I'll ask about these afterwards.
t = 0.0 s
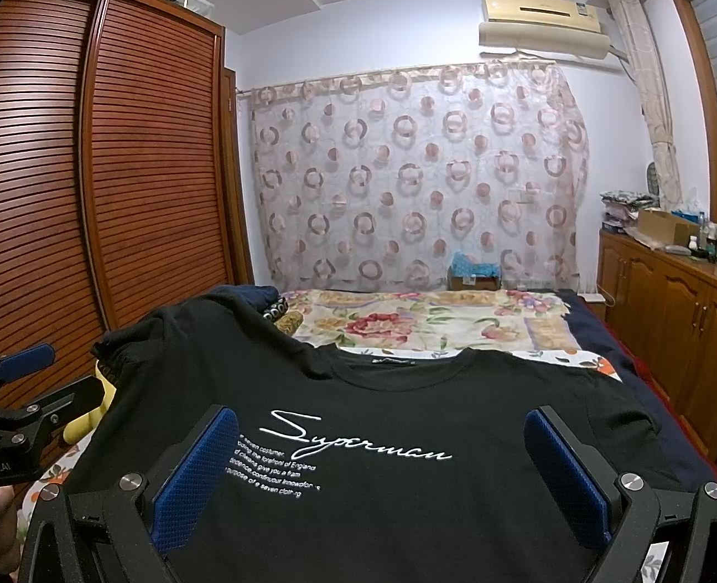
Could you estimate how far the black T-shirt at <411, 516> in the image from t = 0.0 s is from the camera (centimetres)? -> 24
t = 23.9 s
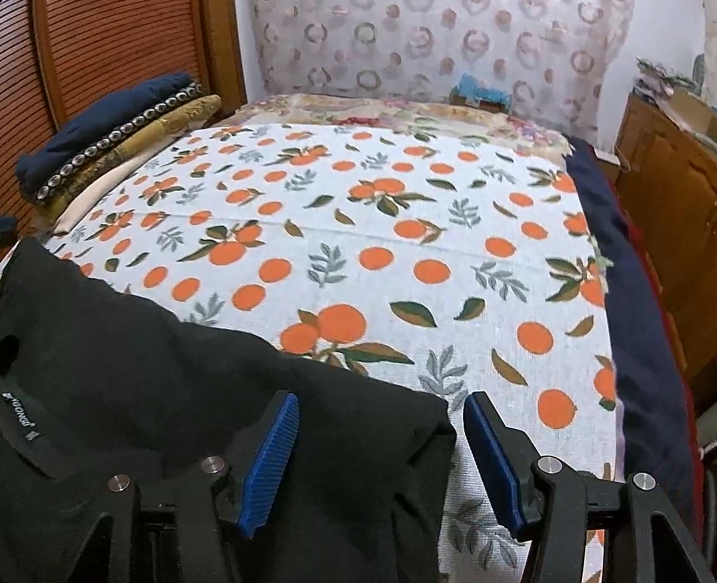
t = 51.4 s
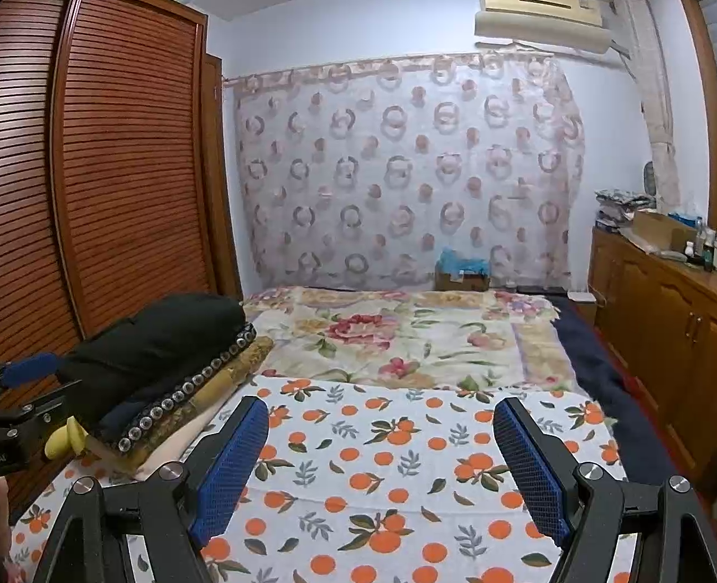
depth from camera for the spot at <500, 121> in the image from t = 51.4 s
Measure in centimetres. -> 178
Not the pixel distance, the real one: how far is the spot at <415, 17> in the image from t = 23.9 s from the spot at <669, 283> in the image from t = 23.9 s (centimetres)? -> 188
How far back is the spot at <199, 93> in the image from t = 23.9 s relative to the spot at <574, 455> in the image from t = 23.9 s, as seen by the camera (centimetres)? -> 31
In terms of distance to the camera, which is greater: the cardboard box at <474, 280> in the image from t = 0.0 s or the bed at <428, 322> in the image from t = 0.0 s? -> cardboard box
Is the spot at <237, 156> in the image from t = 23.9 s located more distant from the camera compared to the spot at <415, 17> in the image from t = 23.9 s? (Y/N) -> N
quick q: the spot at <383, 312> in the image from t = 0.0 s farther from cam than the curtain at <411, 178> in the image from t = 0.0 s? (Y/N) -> N
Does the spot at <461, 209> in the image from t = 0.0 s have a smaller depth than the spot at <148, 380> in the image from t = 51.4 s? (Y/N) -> N
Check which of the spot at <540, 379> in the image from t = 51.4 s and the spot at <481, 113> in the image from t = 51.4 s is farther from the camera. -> spot at <481, 113> in the image from t = 51.4 s
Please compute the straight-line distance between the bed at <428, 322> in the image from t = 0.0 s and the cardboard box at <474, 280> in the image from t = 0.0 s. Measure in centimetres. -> 83
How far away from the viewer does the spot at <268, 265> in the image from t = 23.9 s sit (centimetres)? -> 21
